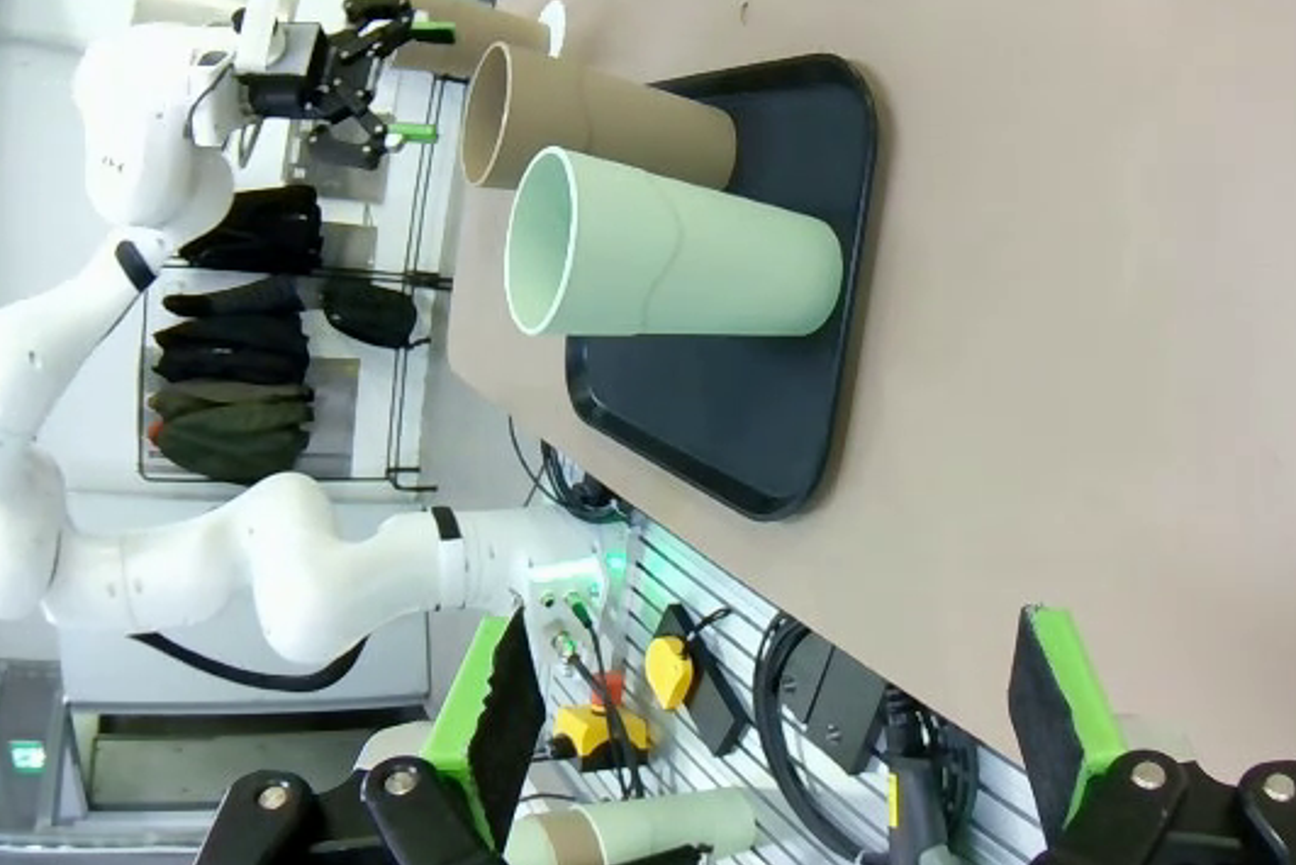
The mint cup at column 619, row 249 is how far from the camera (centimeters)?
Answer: About 37.7 centimeters.
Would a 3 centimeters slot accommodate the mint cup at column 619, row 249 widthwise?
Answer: No.
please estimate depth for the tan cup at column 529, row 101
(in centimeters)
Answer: About 45.9 centimeters.
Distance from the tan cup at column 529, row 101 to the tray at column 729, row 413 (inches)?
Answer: About 8.8 inches.
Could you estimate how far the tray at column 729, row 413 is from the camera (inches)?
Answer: About 21.6 inches.
